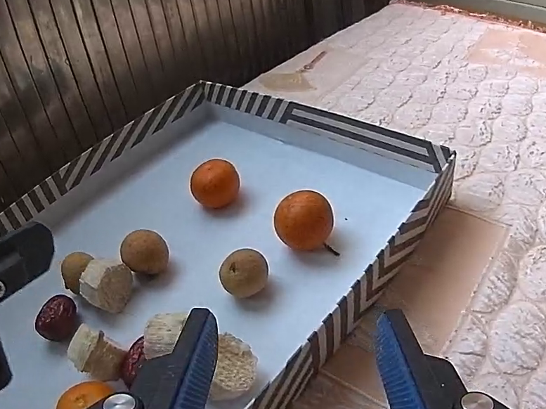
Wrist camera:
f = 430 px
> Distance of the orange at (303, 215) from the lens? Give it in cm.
22.4 cm
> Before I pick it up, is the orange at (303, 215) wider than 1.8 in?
no
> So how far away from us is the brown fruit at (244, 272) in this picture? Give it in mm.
210 mm
